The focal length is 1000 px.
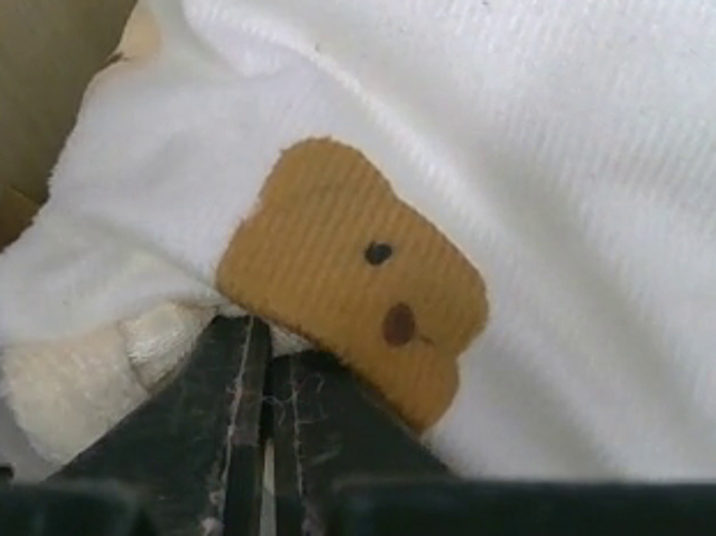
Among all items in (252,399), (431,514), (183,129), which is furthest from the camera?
(183,129)

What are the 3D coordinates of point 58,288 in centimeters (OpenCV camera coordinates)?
(-3.9, 0.3, 12.7)

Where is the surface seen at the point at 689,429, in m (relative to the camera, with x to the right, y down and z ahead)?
(0.035, 0.017, 0.111)

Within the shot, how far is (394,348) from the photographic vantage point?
0.12 metres

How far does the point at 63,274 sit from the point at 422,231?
0.05 m

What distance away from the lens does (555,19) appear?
116mm

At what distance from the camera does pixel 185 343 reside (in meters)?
0.12

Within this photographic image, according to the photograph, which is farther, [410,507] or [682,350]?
[682,350]

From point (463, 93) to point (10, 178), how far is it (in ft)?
0.41

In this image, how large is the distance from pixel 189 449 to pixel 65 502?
5.4 cm

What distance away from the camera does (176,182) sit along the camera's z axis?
12.5 centimetres

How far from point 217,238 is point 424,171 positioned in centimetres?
2.6

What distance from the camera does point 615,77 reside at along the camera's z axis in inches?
4.46

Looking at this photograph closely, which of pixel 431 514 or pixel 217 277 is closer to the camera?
pixel 431 514

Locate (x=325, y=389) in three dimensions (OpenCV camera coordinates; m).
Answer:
(-0.004, 0.013, 0.105)

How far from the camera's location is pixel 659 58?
4.41 inches

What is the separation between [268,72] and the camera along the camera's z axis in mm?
129

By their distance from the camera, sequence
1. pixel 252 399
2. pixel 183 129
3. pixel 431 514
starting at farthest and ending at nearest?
pixel 183 129
pixel 252 399
pixel 431 514

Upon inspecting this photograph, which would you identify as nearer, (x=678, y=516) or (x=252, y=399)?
(x=678, y=516)

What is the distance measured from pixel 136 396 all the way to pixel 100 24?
0.11 metres

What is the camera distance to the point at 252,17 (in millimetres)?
133

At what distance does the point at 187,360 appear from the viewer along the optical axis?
117mm
